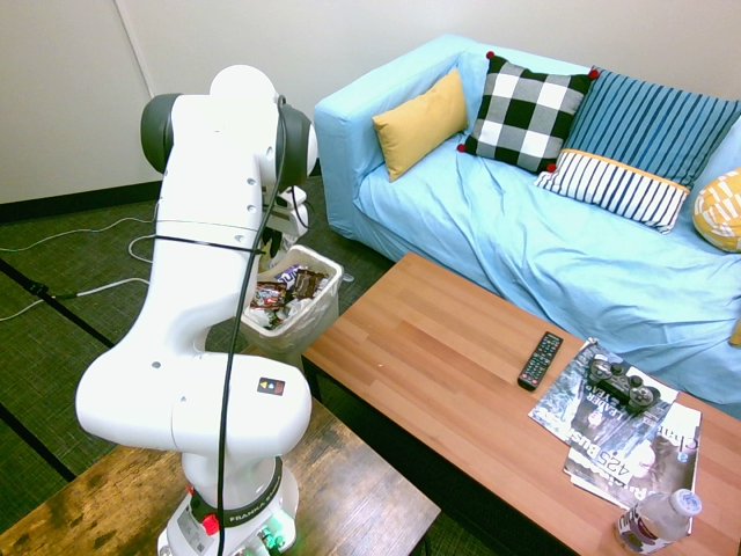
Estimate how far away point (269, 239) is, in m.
1.17
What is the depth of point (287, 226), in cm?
110.6
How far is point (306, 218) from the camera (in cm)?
110.5
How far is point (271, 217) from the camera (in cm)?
111.7
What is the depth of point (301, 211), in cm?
108.8
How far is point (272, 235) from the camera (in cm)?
115.8
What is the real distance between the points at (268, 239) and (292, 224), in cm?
11.4
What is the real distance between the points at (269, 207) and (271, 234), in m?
0.09
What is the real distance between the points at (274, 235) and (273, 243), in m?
0.03
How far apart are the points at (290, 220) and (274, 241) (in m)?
0.10
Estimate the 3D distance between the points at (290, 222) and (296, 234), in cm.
3.3
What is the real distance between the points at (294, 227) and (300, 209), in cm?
4.7
